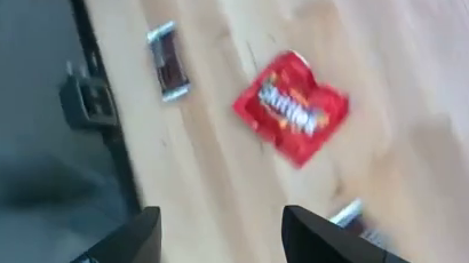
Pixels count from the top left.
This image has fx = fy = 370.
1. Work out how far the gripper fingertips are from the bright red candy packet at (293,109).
The gap is 223 mm.
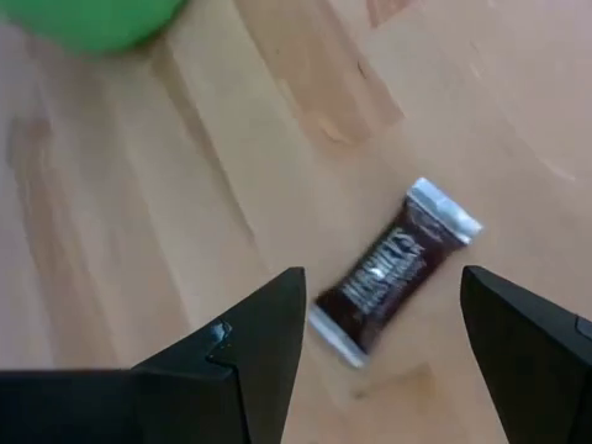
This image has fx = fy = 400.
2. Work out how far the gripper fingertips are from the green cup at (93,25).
The gap is 205 mm.
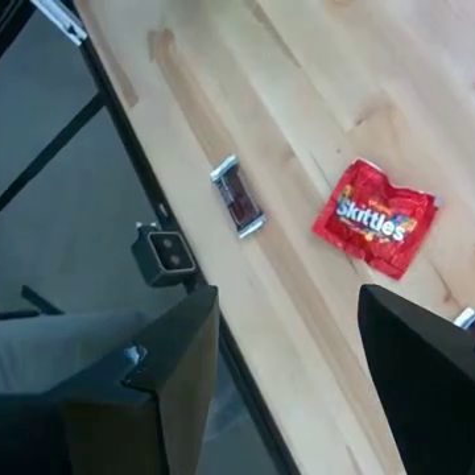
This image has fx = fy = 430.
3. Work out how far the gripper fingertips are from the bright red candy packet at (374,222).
The gap is 239 mm.
